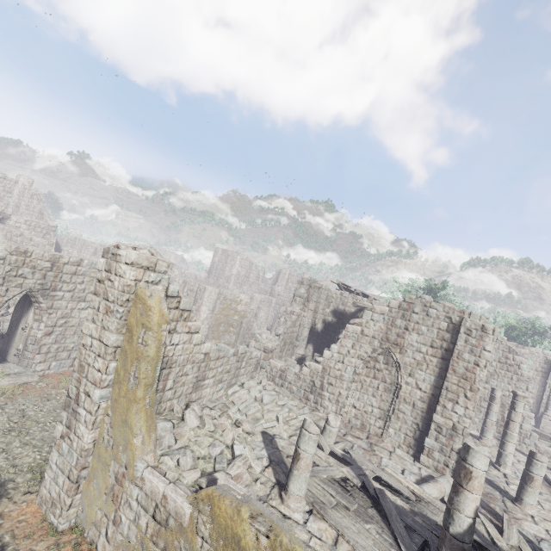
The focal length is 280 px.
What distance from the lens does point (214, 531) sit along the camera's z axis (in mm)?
5344

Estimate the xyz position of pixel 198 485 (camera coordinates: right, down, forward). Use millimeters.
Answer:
(-2014, 5478, 7199)

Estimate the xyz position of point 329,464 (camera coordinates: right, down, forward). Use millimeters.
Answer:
(1884, 6618, 9648)

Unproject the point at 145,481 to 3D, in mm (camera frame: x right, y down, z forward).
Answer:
(-2947, 4689, 6266)

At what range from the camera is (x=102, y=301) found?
7488 millimetres

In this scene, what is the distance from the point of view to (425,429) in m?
12.2

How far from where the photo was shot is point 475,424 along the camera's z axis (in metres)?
19.2

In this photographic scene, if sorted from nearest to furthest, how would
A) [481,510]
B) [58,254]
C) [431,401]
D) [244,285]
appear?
1. [481,510]
2. [431,401]
3. [58,254]
4. [244,285]

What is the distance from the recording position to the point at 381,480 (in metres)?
9.36

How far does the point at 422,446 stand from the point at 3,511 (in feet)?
47.2

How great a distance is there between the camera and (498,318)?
2998 centimetres

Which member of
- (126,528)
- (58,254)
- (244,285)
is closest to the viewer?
(126,528)

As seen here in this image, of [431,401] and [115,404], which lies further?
[431,401]

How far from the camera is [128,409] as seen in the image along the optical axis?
6.94 meters

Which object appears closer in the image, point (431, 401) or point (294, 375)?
point (431, 401)

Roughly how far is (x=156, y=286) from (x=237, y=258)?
41.3 meters

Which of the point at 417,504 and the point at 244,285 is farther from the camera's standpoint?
the point at 244,285

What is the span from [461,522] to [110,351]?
29.5ft

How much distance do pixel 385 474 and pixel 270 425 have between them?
14.5 feet

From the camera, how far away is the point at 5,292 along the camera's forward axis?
12.3 metres

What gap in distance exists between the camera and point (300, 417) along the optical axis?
12.6m

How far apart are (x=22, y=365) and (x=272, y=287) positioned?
33007 mm

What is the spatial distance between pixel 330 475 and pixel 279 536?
4890mm
